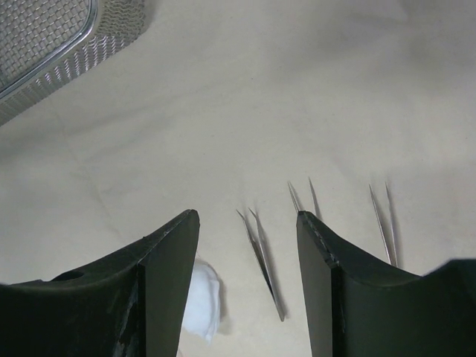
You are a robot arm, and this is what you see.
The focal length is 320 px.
How far forward, along the gripper's axis, is the tweezers seen at (257, 239) from the tips of the jaws? 6.1cm more.
Lateral shift needed to align the end effector with the tweezers seen at (257, 239)? Estimate: 0.3cm to the right.
